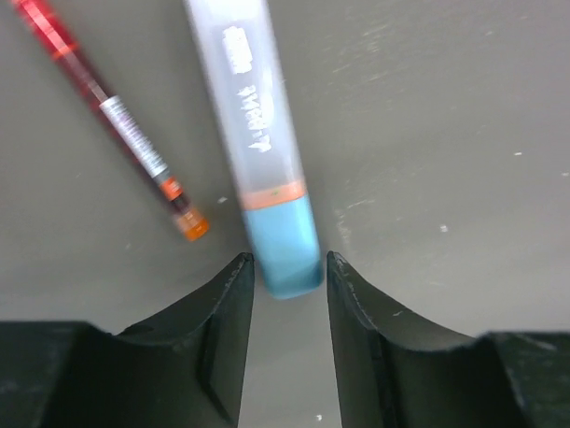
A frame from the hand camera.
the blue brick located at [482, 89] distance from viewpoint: blue brick not found
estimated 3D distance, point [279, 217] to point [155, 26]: 8 centimeters
